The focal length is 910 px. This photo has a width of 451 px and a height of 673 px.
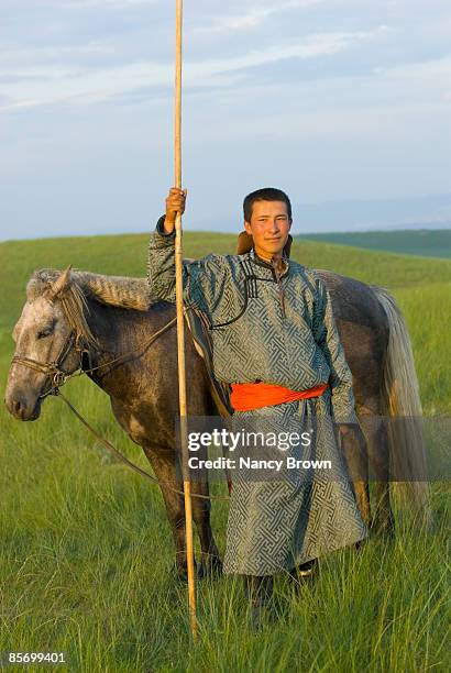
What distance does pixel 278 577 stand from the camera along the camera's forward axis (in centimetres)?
393

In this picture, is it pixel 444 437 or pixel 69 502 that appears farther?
pixel 444 437

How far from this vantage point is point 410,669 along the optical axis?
3.13 metres

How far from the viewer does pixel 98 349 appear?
4.60 meters

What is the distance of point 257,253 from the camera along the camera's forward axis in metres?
3.89

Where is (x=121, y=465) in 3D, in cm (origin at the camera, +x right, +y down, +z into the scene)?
(-83, 103, 725)

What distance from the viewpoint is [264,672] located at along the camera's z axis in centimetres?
311

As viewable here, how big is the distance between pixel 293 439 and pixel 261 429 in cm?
14

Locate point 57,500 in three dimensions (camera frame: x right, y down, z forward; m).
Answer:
(-1.11, 1.09, 6.05)

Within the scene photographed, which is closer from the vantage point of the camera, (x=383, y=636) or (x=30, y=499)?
(x=383, y=636)

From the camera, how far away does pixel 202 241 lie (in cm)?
3688

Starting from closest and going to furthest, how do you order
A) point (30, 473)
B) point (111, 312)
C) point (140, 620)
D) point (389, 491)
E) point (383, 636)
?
1. point (383, 636)
2. point (140, 620)
3. point (111, 312)
4. point (389, 491)
5. point (30, 473)

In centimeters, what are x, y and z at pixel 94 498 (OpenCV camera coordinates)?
(-87, 107, 605)

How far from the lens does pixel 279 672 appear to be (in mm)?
3127

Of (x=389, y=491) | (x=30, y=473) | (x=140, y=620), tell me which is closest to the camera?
(x=140, y=620)

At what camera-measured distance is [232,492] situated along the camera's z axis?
12.9 feet

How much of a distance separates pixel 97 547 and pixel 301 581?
72.4 inches

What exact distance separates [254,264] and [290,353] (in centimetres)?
42

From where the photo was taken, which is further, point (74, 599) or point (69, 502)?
point (69, 502)

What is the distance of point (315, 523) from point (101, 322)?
1.56m

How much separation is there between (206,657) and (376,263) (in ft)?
101

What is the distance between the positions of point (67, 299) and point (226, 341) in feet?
3.09

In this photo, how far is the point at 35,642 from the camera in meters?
3.79
